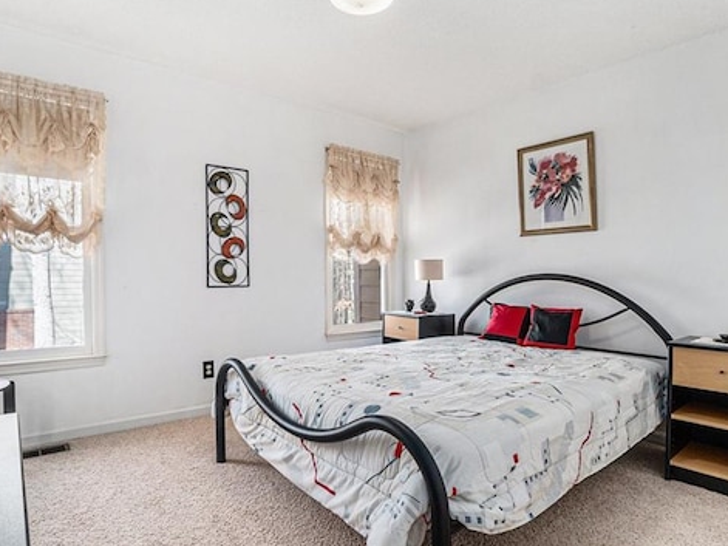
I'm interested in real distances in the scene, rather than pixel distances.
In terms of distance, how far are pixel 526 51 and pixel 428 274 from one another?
1958mm

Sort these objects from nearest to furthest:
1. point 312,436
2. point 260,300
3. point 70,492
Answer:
point 312,436
point 70,492
point 260,300

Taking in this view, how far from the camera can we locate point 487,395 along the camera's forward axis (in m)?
2.05

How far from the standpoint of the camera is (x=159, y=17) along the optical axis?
111 inches

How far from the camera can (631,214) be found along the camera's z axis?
3315mm

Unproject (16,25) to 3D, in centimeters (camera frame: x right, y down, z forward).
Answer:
(-217, -154, 295)

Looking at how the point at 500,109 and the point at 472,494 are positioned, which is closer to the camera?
the point at 472,494

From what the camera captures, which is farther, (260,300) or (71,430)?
(260,300)

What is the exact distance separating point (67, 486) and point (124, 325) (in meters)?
1.14

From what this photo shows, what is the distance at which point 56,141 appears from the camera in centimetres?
301

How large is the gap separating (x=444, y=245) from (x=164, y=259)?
2.53m

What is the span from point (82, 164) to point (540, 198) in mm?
3346

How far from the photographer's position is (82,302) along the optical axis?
10.6 feet

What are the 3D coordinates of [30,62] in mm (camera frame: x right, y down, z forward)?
(-2122, -1336, 3009)

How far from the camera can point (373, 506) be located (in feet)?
5.34

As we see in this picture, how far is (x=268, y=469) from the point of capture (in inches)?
107

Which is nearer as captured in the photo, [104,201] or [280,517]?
[280,517]

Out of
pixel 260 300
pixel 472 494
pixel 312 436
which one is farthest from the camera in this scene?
pixel 260 300

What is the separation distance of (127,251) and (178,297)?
0.49m

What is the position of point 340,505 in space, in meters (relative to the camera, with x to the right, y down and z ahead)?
(-0.09, 0.86, 1.77)

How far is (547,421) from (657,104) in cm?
252

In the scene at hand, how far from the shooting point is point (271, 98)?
4.06m

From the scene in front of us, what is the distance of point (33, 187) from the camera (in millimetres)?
2983
